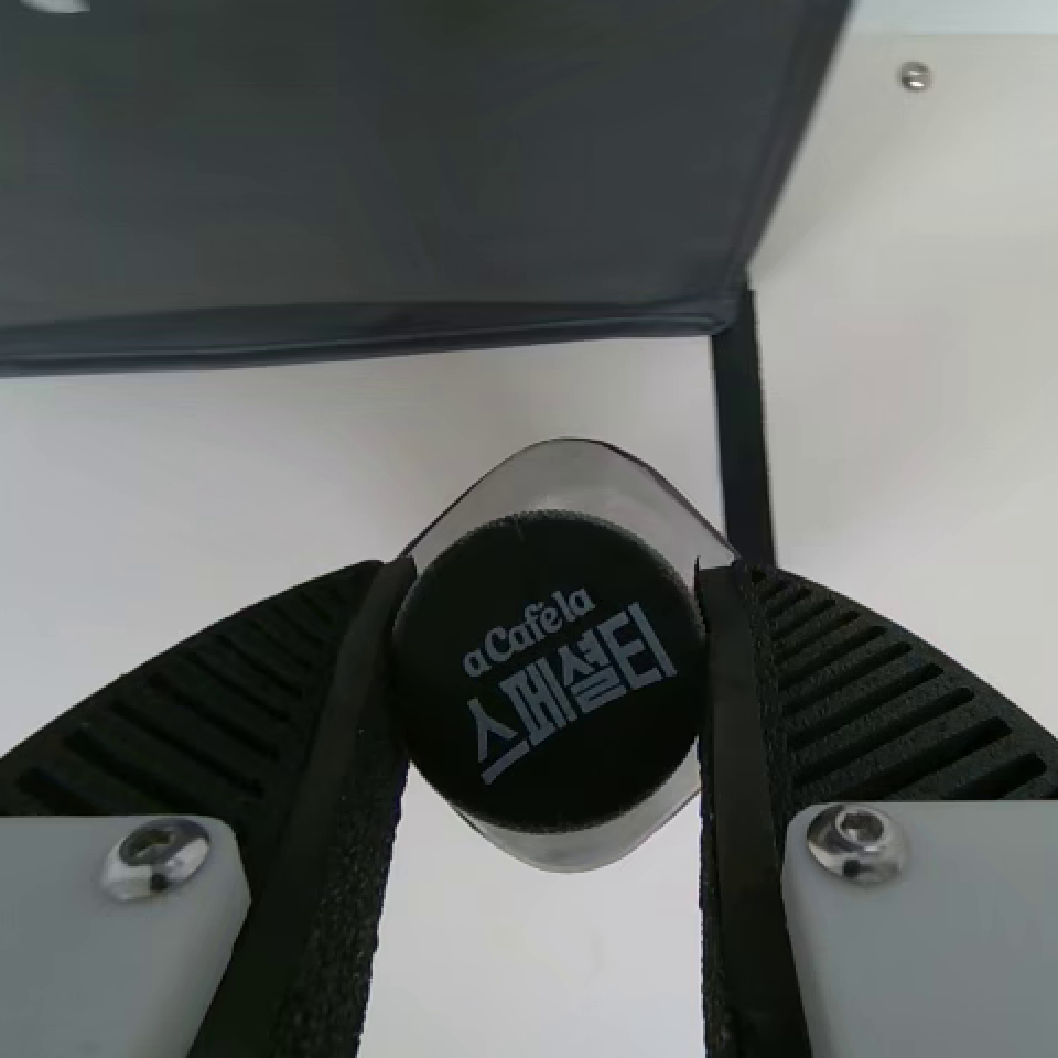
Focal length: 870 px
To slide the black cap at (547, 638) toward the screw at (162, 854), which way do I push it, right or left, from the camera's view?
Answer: left
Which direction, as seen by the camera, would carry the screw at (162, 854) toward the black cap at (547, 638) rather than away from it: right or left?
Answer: right
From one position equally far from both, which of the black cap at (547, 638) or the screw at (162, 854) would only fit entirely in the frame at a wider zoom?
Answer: the black cap
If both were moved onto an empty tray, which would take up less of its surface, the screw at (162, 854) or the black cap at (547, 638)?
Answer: the screw
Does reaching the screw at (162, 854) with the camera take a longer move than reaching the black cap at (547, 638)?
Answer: no
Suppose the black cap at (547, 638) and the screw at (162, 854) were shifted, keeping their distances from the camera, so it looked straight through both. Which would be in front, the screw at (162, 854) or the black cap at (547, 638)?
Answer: the screw
